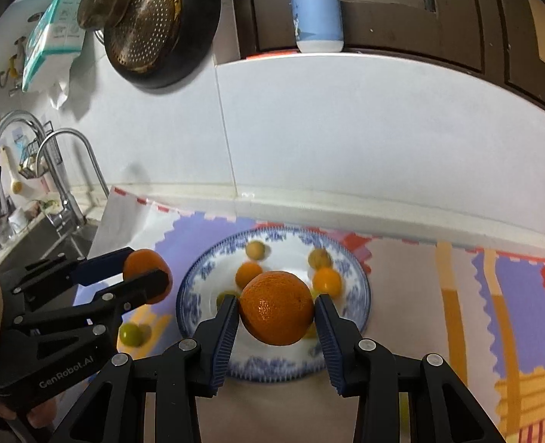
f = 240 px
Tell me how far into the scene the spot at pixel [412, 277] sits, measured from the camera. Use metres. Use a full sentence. Seen from the camera, the spot at pixel [412, 277] lies at a depth of 0.251 m.
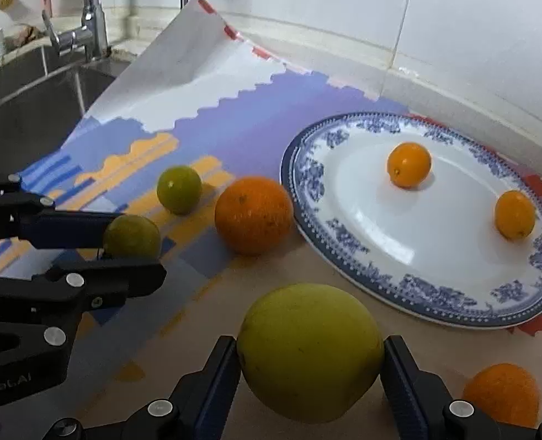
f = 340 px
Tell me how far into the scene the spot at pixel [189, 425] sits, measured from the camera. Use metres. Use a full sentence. Seen from the camera, the spot at pixel [189, 425] lies at a depth of 0.065 m.
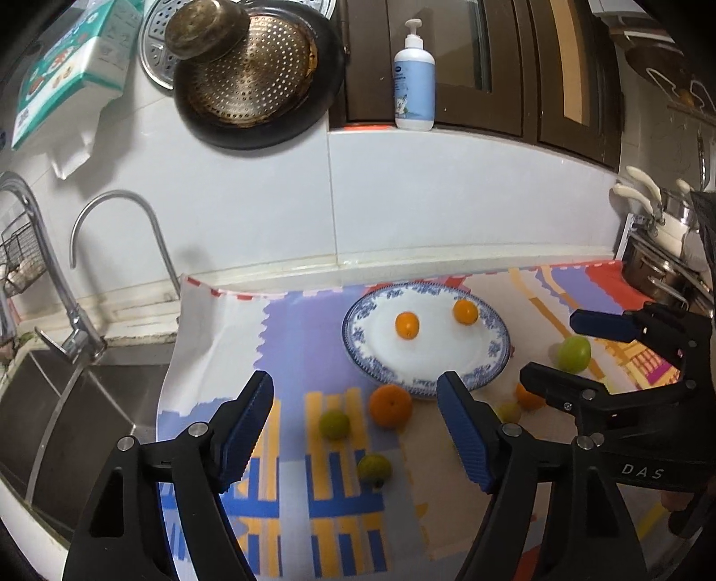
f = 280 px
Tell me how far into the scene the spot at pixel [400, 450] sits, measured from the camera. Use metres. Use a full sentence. Seen from the camera, the spot at pixel [400, 450] lies at a depth of 0.224 m.
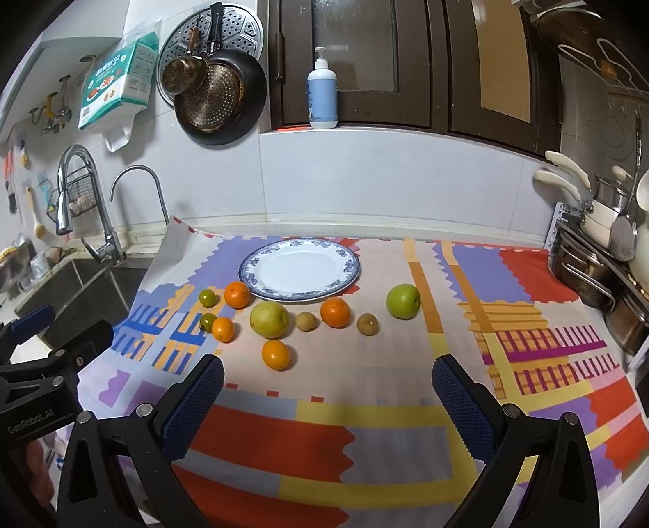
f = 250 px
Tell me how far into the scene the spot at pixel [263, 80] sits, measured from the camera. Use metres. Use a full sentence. Seen from the camera, the spot at pixel [263, 80] lies at a depth of 0.409 m.
